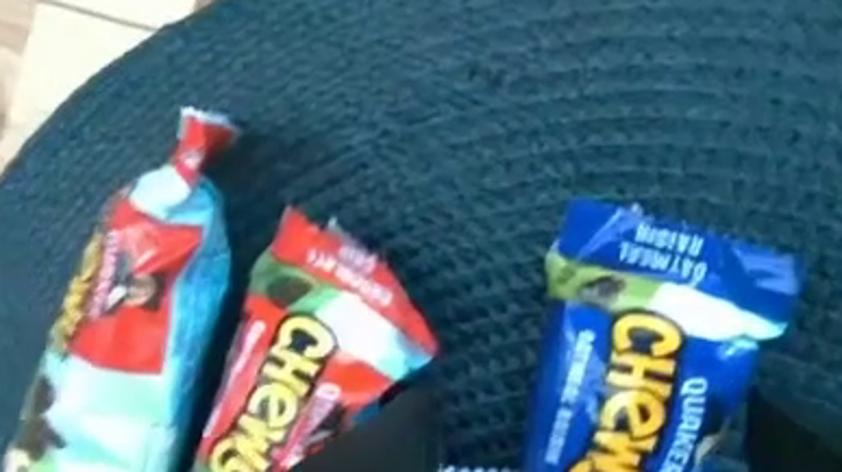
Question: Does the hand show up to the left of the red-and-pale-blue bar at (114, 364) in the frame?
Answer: No

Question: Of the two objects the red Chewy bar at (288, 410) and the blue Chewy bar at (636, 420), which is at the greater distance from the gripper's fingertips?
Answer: The red Chewy bar

